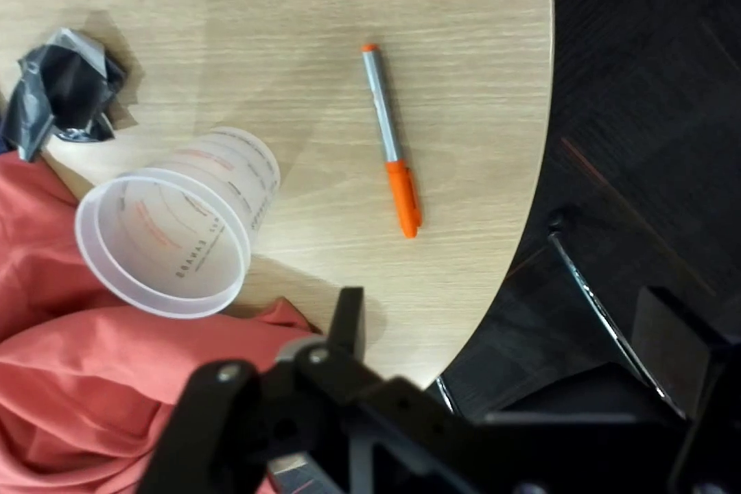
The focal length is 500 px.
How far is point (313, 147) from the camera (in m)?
0.355
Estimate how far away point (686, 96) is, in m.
1.016
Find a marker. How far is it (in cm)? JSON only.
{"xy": [398, 172], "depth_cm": 35.1}
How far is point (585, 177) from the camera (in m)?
1.116
